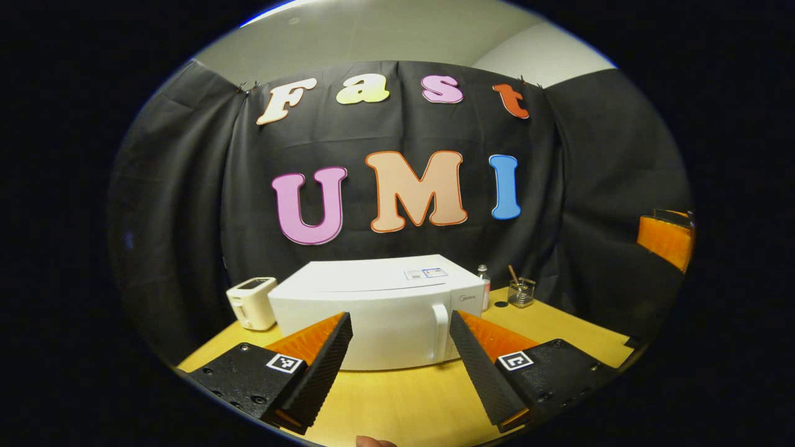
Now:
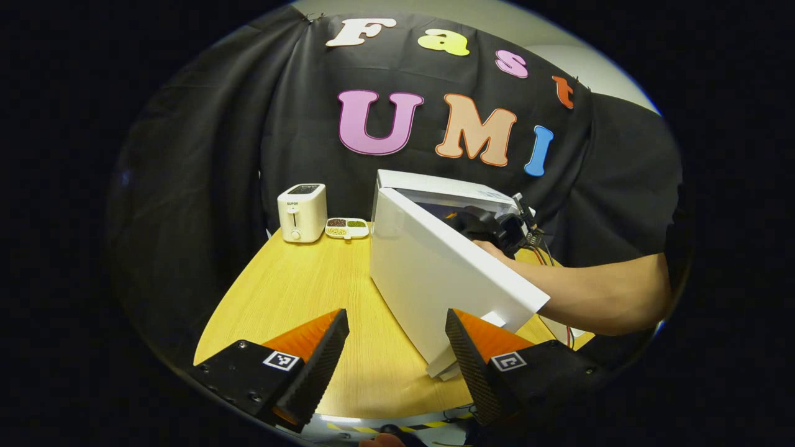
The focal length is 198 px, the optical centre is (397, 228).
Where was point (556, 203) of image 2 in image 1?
[549, 238]
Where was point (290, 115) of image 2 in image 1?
[239, 209]
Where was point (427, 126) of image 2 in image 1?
[358, 200]
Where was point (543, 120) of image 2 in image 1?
[497, 146]
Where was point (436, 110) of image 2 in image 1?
[363, 178]
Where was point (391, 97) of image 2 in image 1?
[316, 176]
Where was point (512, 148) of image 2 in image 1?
[468, 195]
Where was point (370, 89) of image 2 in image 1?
[296, 170]
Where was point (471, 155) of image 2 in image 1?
[416, 222]
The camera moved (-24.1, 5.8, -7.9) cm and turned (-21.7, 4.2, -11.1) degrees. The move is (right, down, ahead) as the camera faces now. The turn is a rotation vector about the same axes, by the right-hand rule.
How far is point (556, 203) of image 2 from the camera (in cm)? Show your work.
Same point in image 1: (549, 238)
Lens distortion: too large to triangulate
Depth ~ 83.3 cm
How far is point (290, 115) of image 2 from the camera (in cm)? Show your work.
Same point in image 1: (239, 209)
Lens distortion: too large to triangulate
Depth ~ 55.6 cm
